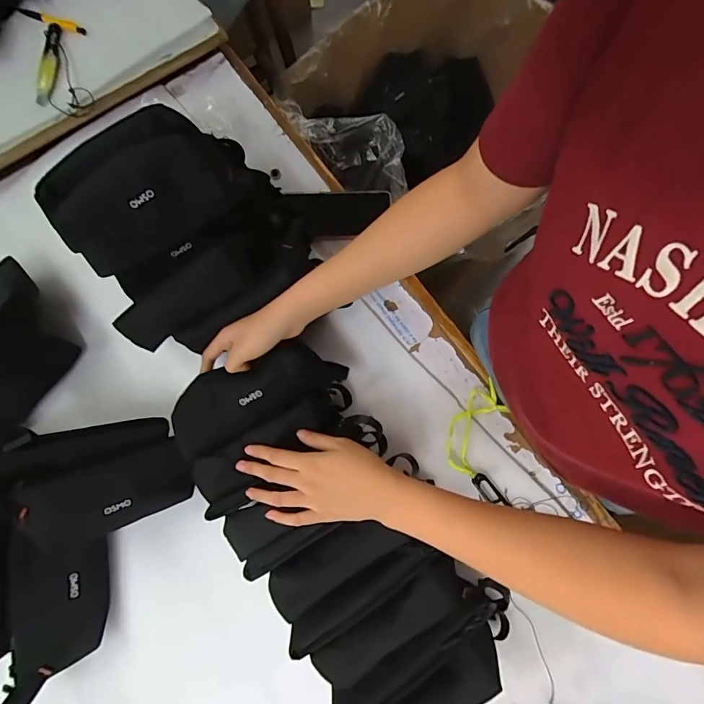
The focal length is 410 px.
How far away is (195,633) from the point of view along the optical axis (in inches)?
22.36

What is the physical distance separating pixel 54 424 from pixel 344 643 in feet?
1.516

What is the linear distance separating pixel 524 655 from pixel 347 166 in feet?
3.002

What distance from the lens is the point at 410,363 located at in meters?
0.561

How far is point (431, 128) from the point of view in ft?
3.430

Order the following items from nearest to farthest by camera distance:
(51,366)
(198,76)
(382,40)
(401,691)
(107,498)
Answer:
(401,691) → (107,498) → (51,366) → (198,76) → (382,40)

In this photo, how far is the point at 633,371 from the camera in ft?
0.741

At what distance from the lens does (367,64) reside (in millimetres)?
982

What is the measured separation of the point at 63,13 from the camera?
2.106 ft

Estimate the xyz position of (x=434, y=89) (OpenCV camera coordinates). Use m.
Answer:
(0.217, -0.689, 1.074)

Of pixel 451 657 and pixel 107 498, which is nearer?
pixel 451 657

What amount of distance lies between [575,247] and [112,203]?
15.82 inches

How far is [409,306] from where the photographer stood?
1.918 feet

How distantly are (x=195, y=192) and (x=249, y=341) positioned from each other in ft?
0.524

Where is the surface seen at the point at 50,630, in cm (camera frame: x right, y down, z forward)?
(-34.3, 31.7, 46.4)

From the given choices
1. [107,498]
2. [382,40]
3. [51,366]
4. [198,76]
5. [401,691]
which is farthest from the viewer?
[382,40]

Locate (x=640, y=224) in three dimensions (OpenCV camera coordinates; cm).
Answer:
(14.1, -6.2, 19.9)

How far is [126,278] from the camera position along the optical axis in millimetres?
459

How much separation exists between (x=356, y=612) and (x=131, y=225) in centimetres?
45.8

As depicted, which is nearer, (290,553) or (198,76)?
(290,553)

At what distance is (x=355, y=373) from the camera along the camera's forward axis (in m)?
0.553

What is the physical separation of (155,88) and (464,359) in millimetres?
639
